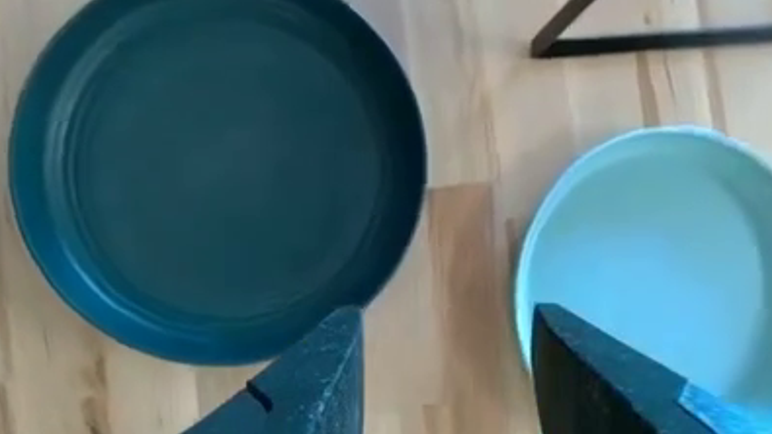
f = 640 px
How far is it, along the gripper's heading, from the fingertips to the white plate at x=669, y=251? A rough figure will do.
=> 24 cm.
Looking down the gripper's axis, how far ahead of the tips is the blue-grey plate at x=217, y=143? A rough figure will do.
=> 23 cm.
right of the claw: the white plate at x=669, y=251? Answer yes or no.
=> Yes.
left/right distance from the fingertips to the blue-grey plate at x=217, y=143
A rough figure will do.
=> Left: 10 cm.
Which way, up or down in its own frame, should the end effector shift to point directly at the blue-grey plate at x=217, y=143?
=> Down.
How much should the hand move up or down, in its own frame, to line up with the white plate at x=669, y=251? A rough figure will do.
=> Down: 9 cm.
